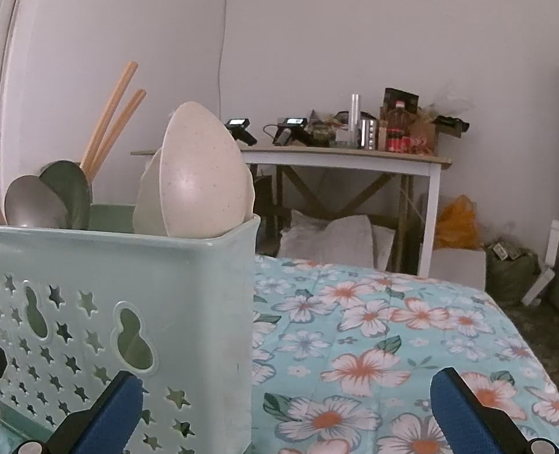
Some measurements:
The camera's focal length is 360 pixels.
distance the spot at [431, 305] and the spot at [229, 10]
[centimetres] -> 283.4 centimetres.
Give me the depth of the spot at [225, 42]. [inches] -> 99.2 inches.
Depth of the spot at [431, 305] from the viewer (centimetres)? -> 39.2 centimetres.
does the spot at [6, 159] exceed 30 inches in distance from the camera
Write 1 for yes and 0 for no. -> 1
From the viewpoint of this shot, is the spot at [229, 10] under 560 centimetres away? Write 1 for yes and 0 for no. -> 1
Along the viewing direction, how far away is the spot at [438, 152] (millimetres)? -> 2000 millimetres.
